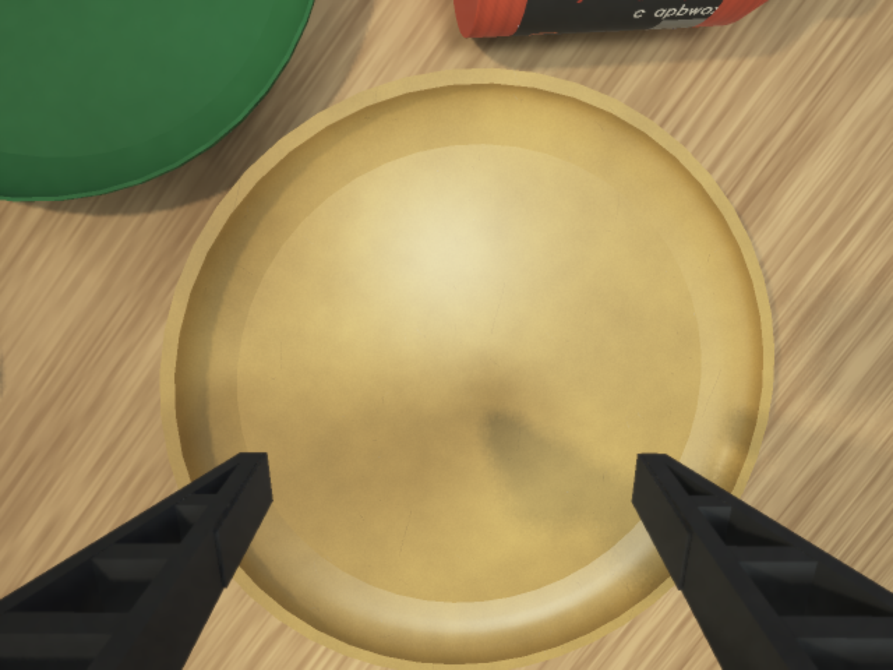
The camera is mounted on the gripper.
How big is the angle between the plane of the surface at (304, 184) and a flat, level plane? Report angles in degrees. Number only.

25

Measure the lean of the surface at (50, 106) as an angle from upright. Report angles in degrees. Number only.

90

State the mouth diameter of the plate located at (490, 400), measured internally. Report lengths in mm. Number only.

224

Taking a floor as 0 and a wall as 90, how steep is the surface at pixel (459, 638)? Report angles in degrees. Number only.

38

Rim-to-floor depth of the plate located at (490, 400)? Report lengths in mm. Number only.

15

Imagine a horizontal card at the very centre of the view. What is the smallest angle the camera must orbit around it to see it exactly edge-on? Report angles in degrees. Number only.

78

